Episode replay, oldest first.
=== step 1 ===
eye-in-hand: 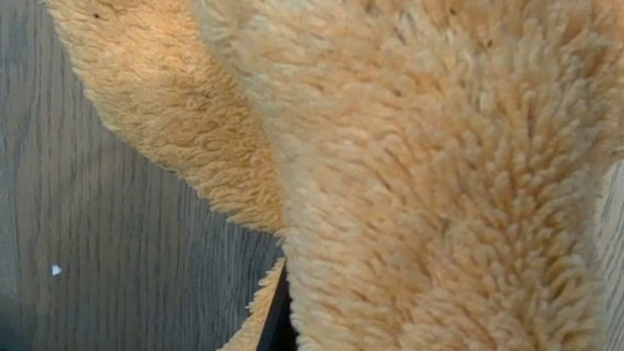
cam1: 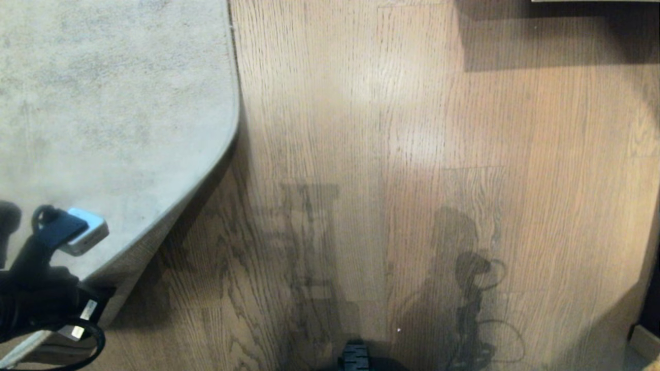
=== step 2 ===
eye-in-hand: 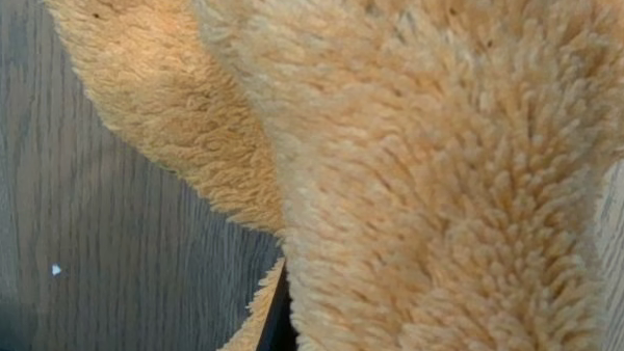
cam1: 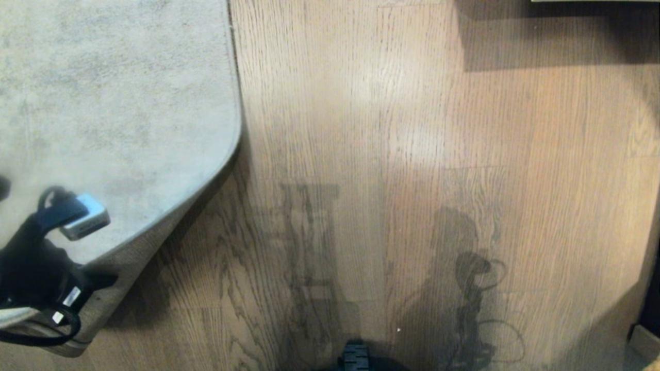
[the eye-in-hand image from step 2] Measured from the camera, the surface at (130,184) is 18 inches away.
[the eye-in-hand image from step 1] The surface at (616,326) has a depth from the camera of 17 inches.
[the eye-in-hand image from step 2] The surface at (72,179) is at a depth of 18 inches.
